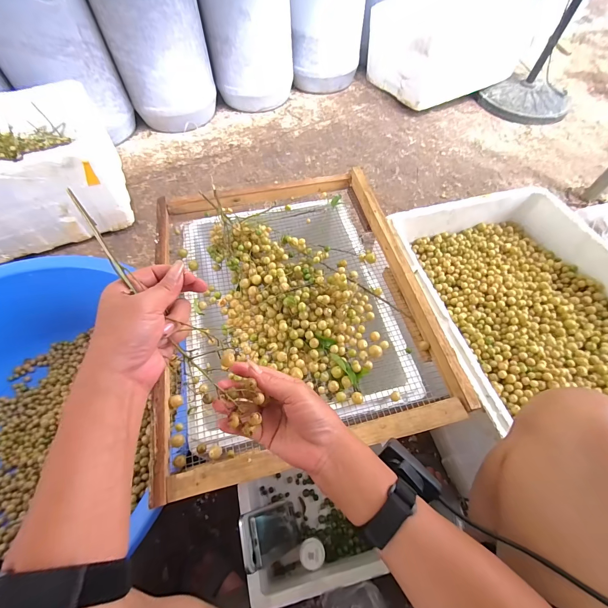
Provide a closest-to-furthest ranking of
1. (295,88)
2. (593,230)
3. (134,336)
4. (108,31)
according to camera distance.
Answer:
1. (134,336)
2. (593,230)
3. (108,31)
4. (295,88)

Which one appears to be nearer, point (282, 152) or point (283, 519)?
point (283, 519)

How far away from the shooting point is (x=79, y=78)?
3.503 feet

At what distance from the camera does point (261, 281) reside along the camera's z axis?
22.61 inches

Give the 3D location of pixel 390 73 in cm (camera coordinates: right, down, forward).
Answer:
(41.8, -111.8, 150.1)

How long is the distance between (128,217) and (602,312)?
1322 millimetres

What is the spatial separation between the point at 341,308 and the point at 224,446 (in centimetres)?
29.2

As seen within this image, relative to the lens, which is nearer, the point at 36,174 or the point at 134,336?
the point at 134,336

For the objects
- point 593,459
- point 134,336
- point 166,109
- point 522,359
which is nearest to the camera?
point 134,336

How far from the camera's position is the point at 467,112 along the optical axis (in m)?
1.560

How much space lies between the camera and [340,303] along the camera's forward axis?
21.79 inches

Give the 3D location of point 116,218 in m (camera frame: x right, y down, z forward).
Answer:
(-0.611, -0.280, 1.010)

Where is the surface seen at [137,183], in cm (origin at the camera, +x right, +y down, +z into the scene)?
(-64.8, -47.1, 120.5)

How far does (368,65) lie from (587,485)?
6.341ft

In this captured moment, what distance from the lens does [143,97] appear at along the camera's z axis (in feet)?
4.124

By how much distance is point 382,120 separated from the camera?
150.8cm

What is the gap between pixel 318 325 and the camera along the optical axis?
1.737ft

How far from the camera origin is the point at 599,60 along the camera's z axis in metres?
1.839

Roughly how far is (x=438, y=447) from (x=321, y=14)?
1700 millimetres

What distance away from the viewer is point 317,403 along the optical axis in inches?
13.24

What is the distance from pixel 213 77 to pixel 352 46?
0.679 meters

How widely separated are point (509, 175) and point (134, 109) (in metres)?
1.630

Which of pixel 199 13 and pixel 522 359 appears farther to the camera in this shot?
pixel 199 13
